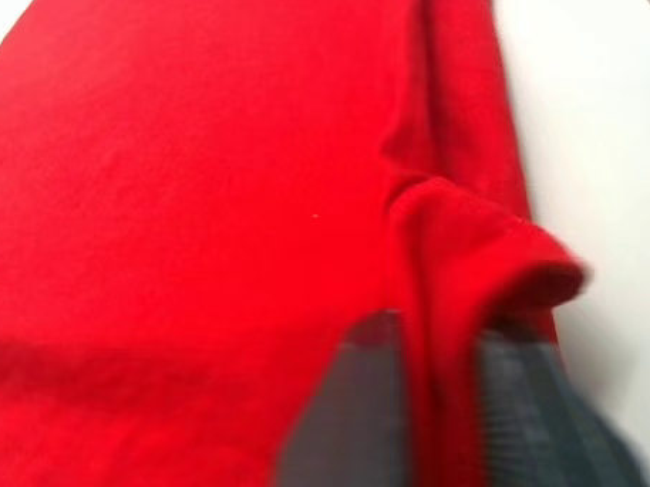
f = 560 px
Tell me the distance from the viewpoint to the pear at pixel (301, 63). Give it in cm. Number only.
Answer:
Pear not visible
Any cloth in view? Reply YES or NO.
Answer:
YES
